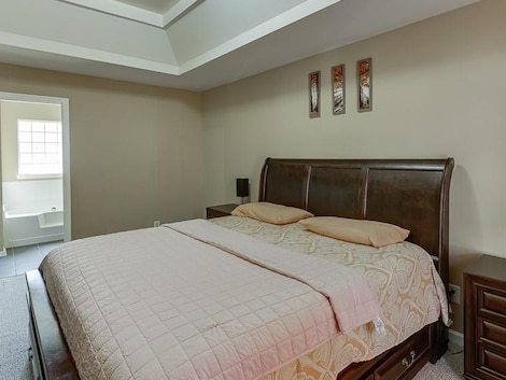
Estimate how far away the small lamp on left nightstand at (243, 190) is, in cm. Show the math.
Edges: (242, 178), (242, 203)
Physical size ≈ 34.1 cm
Apparent size = 203 - 178 = 25 px
Focal length ≈ 320 px
Depth = focal length * physical size / apparent size = 320 * 34.1 / 25 = 436.5 cm
